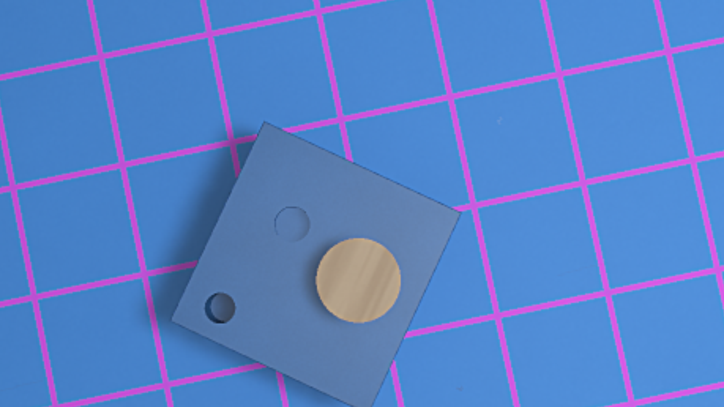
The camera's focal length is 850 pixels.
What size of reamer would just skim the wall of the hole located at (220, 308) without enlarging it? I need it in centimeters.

1.2 centimeters.

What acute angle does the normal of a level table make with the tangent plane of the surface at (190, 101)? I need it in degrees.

90°.

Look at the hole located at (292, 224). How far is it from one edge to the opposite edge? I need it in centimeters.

1.3 centimeters.

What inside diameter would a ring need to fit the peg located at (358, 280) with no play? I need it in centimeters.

3.1 centimeters.

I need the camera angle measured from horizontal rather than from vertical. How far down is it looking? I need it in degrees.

85°.

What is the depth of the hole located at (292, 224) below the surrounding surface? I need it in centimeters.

0.3 centimeters.

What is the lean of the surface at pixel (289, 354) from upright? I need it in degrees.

90°.

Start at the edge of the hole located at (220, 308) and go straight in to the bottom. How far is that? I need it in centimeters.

1.5 centimeters.

